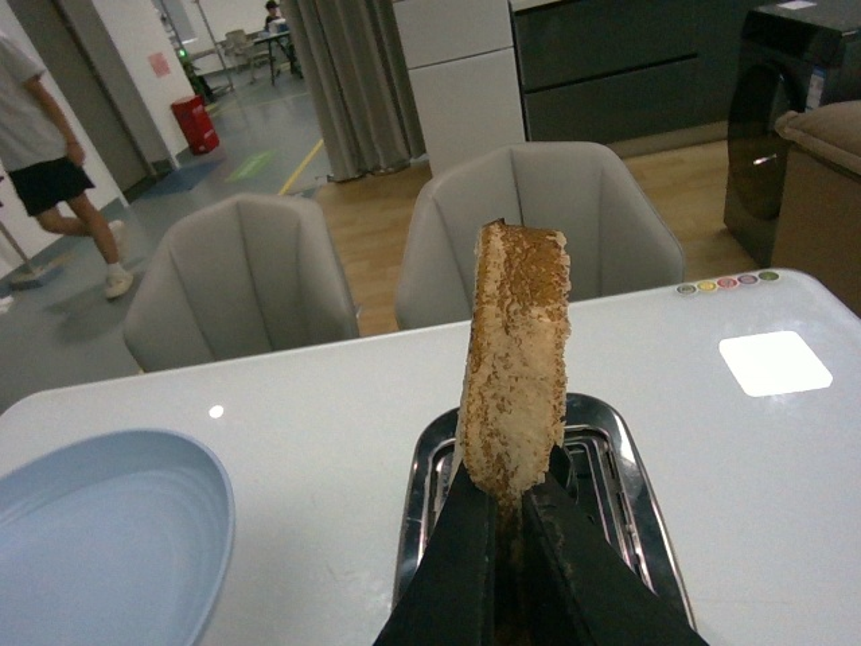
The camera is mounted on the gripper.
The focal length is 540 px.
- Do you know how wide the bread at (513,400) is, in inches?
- Probably around 0.7 inches.
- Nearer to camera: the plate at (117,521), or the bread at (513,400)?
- The bread sits closer.
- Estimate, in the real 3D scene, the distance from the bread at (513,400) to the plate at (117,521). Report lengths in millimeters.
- Just about 300 millimeters.
